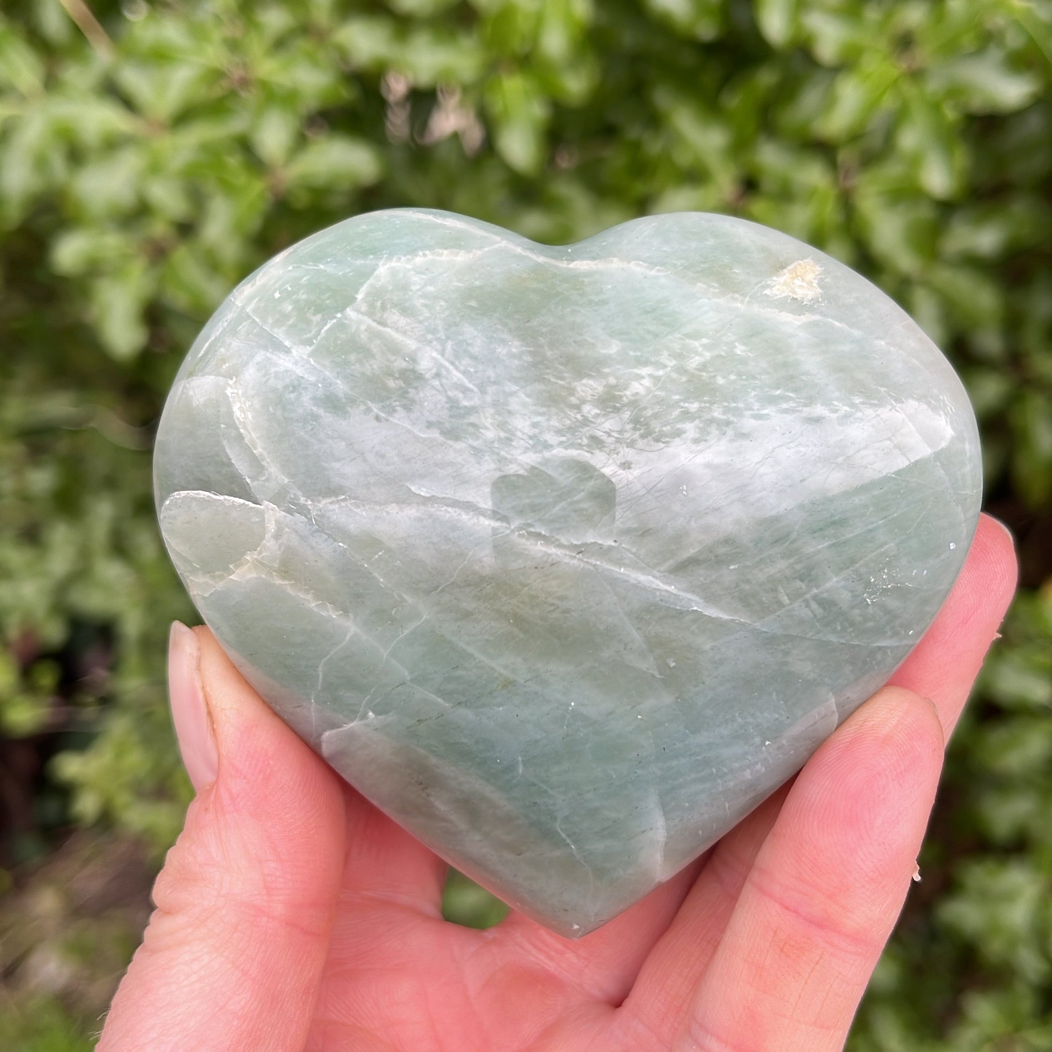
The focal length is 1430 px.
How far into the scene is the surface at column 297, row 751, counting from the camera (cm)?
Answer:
16.7 cm
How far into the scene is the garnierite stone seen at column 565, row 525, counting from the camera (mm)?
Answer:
156 mm
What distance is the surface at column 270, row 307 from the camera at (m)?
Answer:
0.160 m
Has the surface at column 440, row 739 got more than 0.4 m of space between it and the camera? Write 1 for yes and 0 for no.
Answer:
0
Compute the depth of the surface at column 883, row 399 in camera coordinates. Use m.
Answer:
0.158 m
